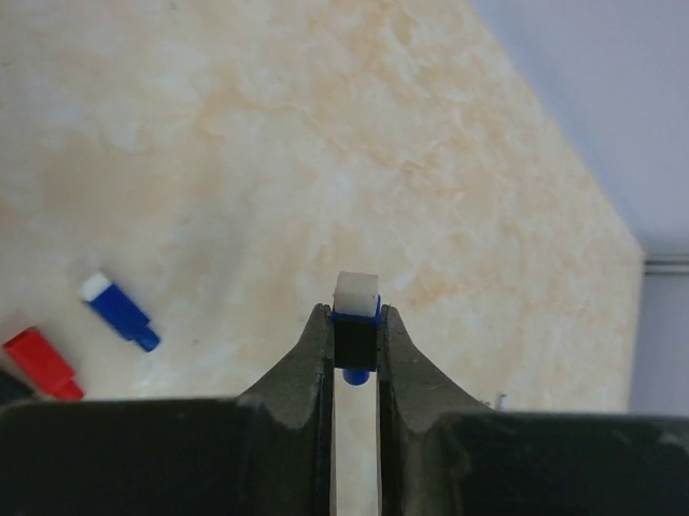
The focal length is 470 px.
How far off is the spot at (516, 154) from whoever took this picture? 0.447 meters.
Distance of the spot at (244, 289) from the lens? 0.245 meters.
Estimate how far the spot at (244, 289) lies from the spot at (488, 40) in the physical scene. 0.325 meters.
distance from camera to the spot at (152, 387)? 0.213 meters.
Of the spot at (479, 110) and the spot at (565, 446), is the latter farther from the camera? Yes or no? No.
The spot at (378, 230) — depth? 0.314 meters.
